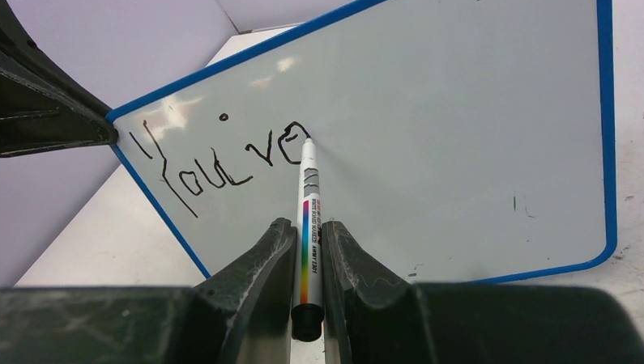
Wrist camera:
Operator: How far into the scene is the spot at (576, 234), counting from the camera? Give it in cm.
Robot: about 23cm
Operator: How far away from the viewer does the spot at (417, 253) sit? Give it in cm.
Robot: about 26cm
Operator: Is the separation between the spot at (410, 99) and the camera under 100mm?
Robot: no
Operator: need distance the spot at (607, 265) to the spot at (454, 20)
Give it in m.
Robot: about 0.21m
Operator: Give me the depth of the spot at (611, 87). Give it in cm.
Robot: about 18cm
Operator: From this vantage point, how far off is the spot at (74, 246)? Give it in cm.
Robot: about 57cm
